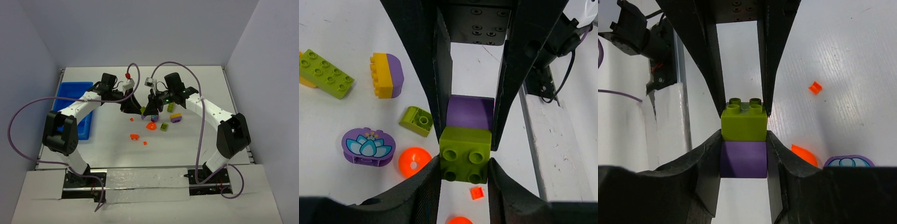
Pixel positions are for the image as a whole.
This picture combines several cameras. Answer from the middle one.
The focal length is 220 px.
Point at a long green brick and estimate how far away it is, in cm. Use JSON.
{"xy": [323, 71], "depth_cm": 28.9}
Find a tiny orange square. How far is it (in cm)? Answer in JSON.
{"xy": [476, 194], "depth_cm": 33.3}
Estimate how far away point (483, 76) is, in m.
0.45
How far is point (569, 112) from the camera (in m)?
0.54
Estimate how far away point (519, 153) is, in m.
0.41
